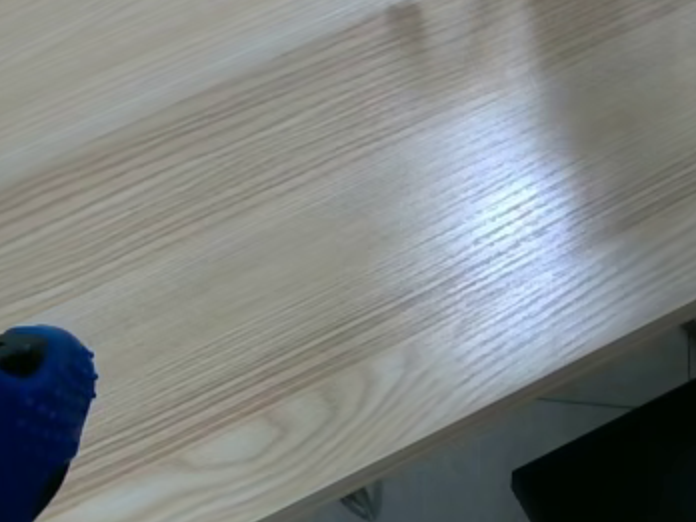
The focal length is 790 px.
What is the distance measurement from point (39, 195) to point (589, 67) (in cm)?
24.8

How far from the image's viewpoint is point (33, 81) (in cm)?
39.9

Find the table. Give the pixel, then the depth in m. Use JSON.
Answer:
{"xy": [199, 195], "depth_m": 0.340}

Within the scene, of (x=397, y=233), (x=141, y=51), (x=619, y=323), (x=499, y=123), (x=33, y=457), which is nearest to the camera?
(x=33, y=457)

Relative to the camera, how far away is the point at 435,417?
0.878 ft

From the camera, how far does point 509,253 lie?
11.78 inches

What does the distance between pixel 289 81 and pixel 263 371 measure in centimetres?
14.7

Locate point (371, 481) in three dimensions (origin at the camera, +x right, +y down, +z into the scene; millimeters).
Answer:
(8, 76, 267)

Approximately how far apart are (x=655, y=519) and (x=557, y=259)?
240mm

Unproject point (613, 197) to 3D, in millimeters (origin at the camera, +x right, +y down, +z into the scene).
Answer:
(102, -24, 305)

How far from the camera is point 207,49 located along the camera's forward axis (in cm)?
39.0

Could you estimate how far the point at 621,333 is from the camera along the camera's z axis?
0.274 m

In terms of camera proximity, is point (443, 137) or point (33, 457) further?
point (443, 137)

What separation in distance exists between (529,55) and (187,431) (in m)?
0.217

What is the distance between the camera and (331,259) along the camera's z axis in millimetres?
311

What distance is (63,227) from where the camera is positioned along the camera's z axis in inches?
13.48

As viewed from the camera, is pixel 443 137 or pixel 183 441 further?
pixel 443 137

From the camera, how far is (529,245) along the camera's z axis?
0.984 ft
